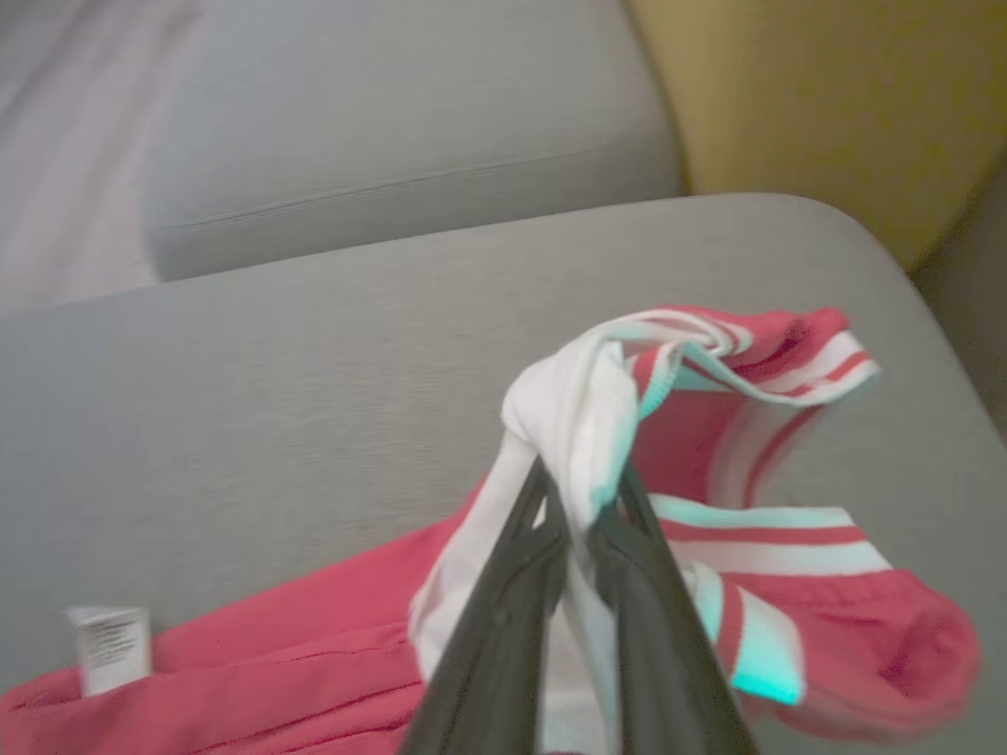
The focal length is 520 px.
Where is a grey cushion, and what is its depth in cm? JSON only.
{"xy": [380, 119], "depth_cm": 50.1}
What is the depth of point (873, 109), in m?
0.43
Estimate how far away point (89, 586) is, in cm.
26.8
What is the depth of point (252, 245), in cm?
50.9
